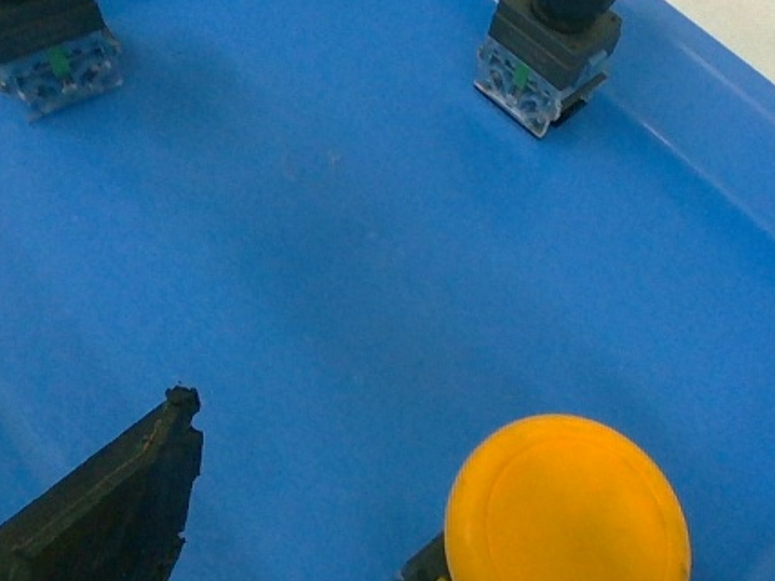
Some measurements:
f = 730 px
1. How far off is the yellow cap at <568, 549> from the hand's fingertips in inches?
0.9
